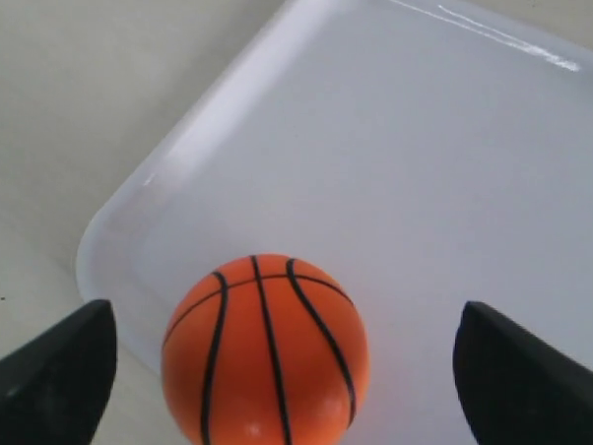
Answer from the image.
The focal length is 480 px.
The tray near (450,149): how much farther than the orange ball near (265,357)? [centimeters]
Looks like 7.2 cm.
What is the depth value of the spot at (141,220)? [centimeters]
I'd say 19.7 cm.
The spot at (365,326) — depth? [centimeters]
16.9 cm, roughly.
The spot at (475,90) is how far from the camera? [centimeters]
Maybe 19.6 cm.
Distance from camera: which is greater, the spot at (277,43) or the spot at (435,264)?
I think the spot at (277,43).
From where this photo was taken, how far away is the spot at (222,198)? [centimeters]
It's about 19.6 cm away.
